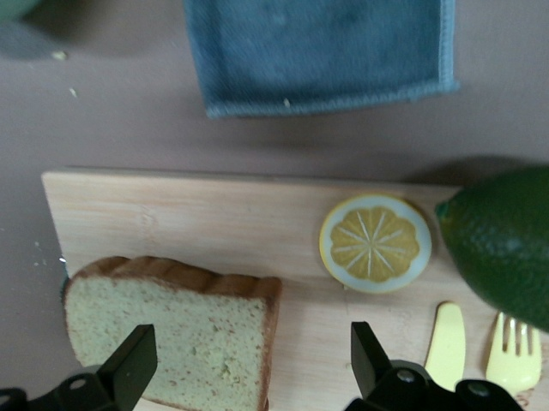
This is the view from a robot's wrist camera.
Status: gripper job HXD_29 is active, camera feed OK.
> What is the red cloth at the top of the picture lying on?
The cloth at the top is blue, not red, and it lies on a greyish-brown surface.
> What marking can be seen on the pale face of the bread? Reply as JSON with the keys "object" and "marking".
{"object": "bread", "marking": "small brown speckles"}
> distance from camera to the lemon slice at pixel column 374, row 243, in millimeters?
177mm from the camera.
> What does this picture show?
A slice of bread, a lemon slice, a green fruit and pale yellow cutlery are on or by a light wooden board, with a blue cloth above and black gripper fingers at the bottom.
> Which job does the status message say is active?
Job HXD_29
